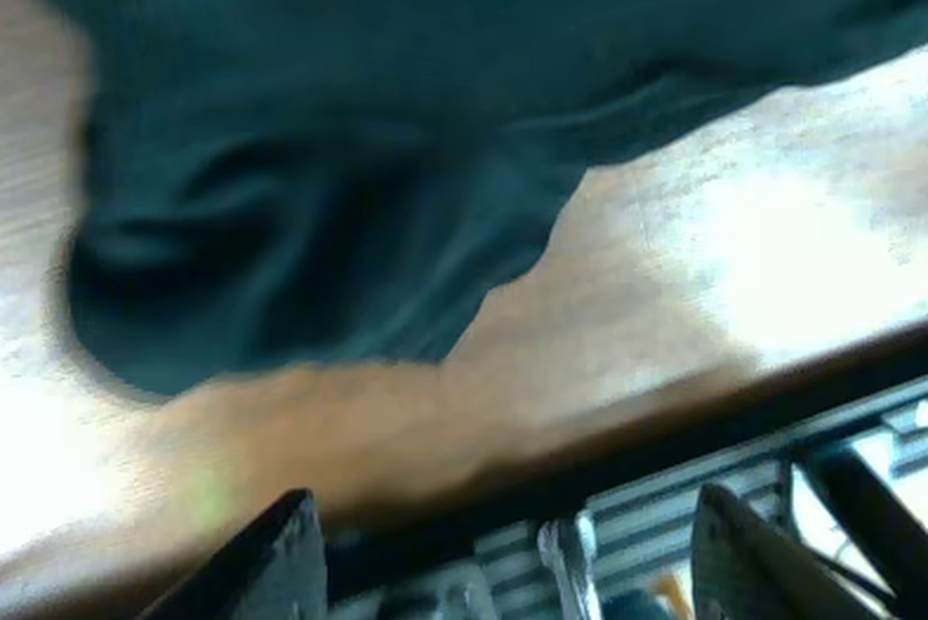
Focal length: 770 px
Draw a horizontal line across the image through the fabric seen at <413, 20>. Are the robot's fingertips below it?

yes

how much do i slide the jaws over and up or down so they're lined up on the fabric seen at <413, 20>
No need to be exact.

0.03 m to the left / 0.04 m up

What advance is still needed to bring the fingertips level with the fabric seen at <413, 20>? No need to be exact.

0.13 m

